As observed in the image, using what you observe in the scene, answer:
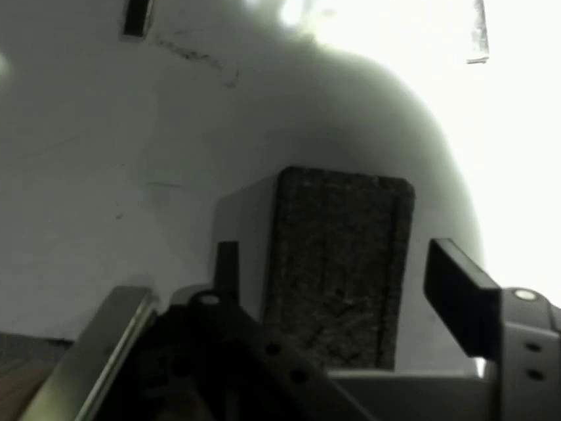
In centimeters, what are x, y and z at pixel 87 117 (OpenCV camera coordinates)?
(-8.4, -4.0, 20.5)

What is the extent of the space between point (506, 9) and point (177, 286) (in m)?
0.18

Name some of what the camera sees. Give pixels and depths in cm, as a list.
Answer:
- white table (49, 178): 20.4 cm
- eraser (342, 263): 19.8 cm

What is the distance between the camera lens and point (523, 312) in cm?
12.0

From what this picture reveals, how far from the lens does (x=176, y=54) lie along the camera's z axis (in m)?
0.21

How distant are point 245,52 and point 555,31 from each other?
0.423 feet

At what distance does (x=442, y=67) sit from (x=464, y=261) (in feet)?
0.31

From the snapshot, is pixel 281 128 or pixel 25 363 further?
pixel 25 363

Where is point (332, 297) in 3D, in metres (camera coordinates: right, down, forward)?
(0.021, 0.035, 0.197)

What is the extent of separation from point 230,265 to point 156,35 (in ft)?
0.40

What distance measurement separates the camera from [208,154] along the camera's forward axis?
0.670 ft

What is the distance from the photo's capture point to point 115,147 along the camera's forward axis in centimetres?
20.4

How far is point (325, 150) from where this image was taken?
20.5cm

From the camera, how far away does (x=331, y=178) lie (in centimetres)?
20.1

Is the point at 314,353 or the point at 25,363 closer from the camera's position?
the point at 314,353

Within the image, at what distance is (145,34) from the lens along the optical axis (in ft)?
0.68

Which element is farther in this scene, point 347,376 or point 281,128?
point 281,128

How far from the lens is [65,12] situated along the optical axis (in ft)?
0.68
